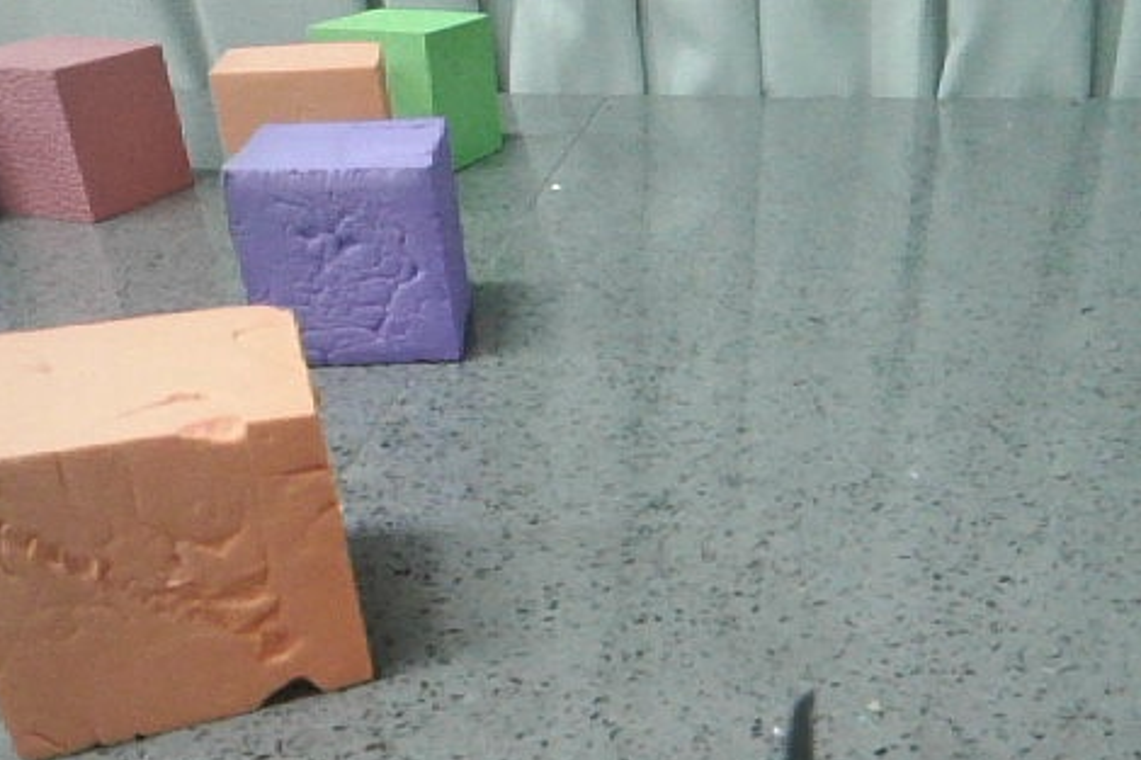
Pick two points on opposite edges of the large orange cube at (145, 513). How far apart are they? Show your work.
Real span ≈ 8.1 cm
Edges: (106, 321), (188, 723)
Span in pixels = √((188 − 106)² + (723 − 321)²) = 410 px
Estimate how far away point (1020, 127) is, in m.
0.642
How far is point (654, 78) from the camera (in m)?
0.713
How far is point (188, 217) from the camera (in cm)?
50.2
